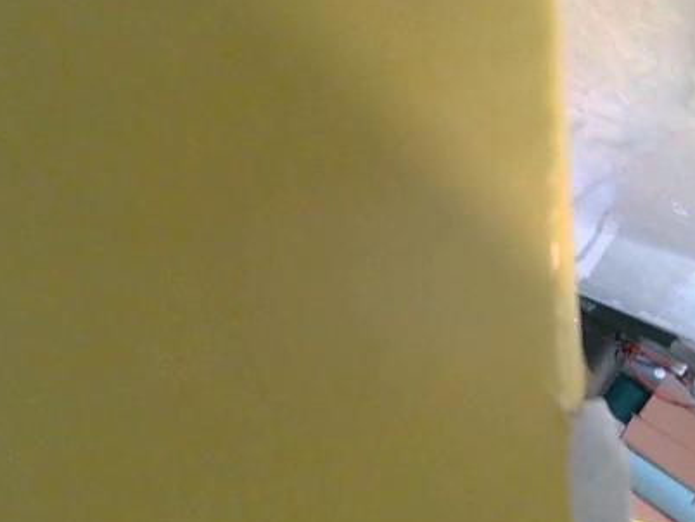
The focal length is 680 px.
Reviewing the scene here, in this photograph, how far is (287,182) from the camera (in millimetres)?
54

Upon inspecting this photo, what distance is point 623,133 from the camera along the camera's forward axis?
0.609 feet

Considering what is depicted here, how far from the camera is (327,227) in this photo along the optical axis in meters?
0.055

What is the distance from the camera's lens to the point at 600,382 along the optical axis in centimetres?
52.2

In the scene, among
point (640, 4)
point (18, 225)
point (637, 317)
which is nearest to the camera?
point (18, 225)

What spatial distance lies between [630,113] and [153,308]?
15.2 cm

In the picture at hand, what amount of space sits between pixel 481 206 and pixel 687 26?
9.3 cm

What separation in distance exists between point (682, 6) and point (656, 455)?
31.46 inches

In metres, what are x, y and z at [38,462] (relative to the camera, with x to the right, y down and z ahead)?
(-0.024, 0.016, 0.055)

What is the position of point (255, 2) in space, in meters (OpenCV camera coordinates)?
(-0.007, -0.020, 0.052)

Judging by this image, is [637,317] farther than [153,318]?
Yes

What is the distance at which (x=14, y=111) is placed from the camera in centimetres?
5.1

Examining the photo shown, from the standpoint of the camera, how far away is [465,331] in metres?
0.057

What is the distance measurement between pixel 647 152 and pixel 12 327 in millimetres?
177

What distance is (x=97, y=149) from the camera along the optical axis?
0.052 metres

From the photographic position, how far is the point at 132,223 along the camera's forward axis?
0.053 metres

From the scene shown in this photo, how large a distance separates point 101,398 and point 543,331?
1.44 inches

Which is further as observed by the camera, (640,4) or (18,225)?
(640,4)

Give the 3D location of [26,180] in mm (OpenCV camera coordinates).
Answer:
(-24, -6, 52)

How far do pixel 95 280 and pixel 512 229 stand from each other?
0.033m

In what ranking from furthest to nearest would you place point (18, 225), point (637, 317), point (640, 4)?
point (637, 317) → point (640, 4) → point (18, 225)

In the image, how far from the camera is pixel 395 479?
0.188 ft

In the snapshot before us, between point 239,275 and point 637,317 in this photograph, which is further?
point 637,317
